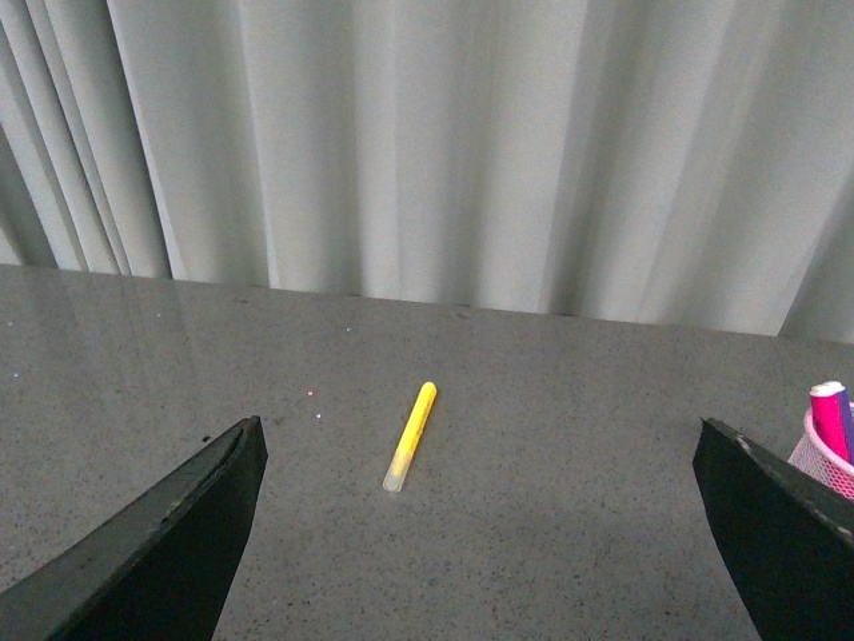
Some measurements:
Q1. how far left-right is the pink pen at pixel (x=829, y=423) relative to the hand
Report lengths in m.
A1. The side offset from the fingertips to the pink pen at pixel (x=829, y=423) works out to 0.274m to the right.

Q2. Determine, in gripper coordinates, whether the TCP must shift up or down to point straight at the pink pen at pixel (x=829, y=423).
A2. In the gripper frame, pointing straight at the pink pen at pixel (x=829, y=423) requires the gripper to move down.

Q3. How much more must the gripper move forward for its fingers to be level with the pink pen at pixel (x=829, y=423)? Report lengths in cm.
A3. The fingertips would draw even with the pink pen at pixel (x=829, y=423) after a forward move of 20.9cm.

